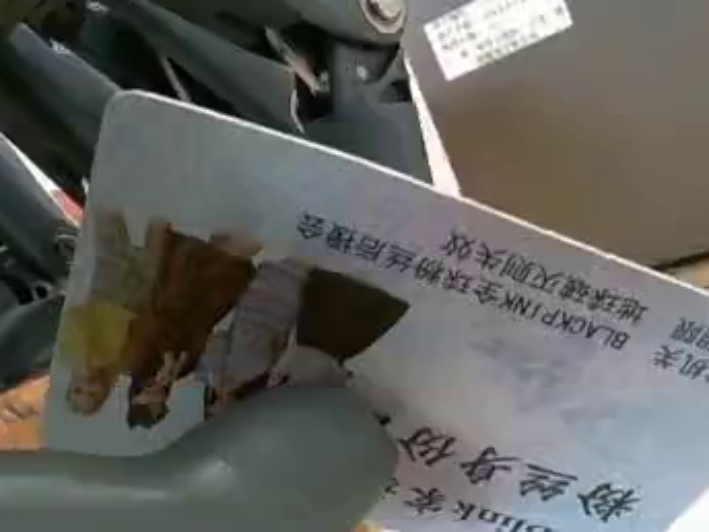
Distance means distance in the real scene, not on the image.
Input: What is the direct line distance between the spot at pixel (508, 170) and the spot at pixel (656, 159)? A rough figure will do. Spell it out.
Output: Seven centimetres
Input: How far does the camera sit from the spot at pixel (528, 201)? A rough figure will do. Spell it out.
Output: Forty-six centimetres
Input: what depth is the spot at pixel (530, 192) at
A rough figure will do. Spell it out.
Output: Forty-six centimetres
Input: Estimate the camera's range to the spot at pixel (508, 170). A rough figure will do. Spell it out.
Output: Forty-five centimetres
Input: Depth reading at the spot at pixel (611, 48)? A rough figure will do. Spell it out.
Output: Forty-two centimetres
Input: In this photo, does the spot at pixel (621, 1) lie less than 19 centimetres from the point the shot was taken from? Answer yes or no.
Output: No
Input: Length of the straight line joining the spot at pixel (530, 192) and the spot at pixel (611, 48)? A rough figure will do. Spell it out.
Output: Eight centimetres
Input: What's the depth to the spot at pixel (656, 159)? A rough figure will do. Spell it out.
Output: Forty-three centimetres
